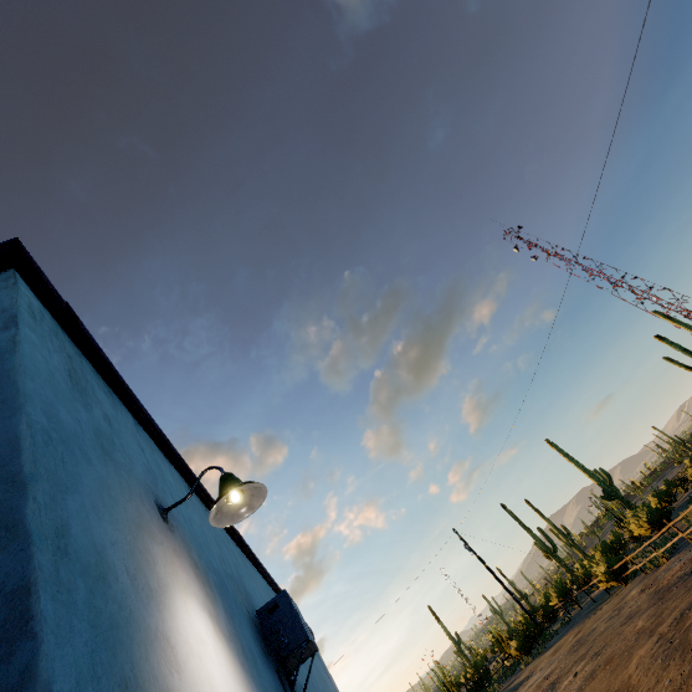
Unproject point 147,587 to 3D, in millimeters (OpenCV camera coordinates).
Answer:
(-999, 1203, 1995)

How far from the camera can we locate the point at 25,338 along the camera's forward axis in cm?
212

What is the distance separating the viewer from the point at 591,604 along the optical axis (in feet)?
82.3

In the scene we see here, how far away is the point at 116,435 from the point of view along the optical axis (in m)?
2.88

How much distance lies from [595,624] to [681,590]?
10.1 m

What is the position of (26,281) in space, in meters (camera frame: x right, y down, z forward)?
(-2.20, -0.45, 2.65)

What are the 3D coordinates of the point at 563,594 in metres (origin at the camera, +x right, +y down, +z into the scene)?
(18.35, 21.02, 34.98)

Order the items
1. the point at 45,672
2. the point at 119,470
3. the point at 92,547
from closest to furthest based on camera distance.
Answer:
1. the point at 45,672
2. the point at 92,547
3. the point at 119,470

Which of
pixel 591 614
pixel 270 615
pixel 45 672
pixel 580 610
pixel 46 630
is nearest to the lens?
pixel 45 672

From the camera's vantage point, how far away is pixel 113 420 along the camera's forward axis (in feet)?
9.93

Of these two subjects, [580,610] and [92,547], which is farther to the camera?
[580,610]

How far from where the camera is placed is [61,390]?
2249 mm

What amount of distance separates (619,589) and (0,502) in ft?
93.2

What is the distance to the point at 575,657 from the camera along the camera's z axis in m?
14.2

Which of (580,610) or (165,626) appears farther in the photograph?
(580,610)

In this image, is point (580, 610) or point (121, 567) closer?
point (121, 567)

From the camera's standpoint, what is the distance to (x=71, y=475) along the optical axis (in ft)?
5.92

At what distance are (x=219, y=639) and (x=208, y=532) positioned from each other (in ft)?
6.08

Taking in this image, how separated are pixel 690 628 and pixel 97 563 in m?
9.64

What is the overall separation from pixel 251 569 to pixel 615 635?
38.4 ft

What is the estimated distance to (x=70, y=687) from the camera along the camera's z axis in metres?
1.11

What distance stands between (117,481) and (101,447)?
0.23 metres

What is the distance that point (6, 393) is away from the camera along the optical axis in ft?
5.80
